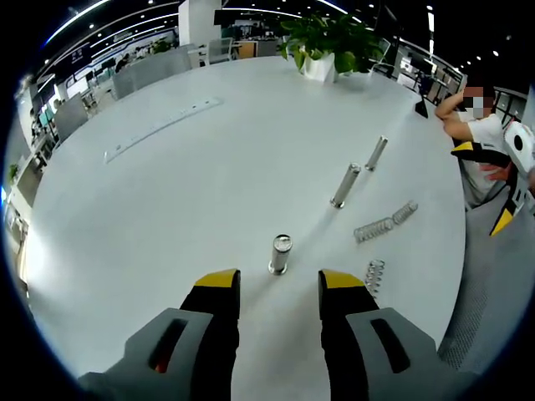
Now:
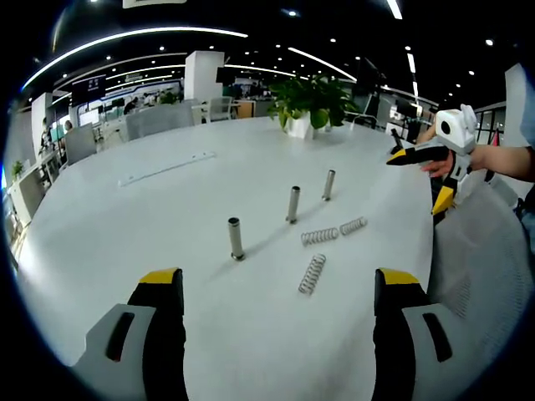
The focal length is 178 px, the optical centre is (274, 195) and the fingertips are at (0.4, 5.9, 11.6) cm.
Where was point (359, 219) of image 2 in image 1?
[409, 203]
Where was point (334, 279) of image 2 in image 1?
[391, 290]
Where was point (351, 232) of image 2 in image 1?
[403, 221]
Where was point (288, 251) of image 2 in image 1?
[340, 251]
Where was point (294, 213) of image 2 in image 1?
[344, 197]
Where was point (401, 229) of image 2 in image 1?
[446, 217]
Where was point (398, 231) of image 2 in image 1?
[444, 220]
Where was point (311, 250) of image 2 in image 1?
[365, 248]
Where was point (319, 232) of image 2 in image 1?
[373, 225]
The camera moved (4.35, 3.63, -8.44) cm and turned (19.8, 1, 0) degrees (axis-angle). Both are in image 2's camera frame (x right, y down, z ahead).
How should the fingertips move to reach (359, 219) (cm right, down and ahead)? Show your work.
Match in image 1: (409, 203)
Lens distortion: too large to triangulate
Estimated depth ≈ 26.1 cm
Right of the camera ≈ 13.5 cm
Down from the camera ≈ 3.8 cm
From the fingertips = (right, down, depth) - fingertips = (13.5, 3.8, 26.1) - (0.4, 5.9, 11.6) = (13.1, -2.1, 14.5) cm
Between the fingers? no
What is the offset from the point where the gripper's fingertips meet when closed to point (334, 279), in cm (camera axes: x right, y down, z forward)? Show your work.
Match in image 1: (391, 290)
Lens distortion: too large to triangulate
Estimated depth ≈ 18.1 cm
Right of the camera ≈ 6.9 cm
Down from the camera ≈ 9.7 cm
From the fingertips = (right, down, depth) - fingertips = (6.9, 9.7, 18.1) - (0.4, 5.9, 11.6) = (6.5, 3.8, 6.5) cm
Between the fingers? no
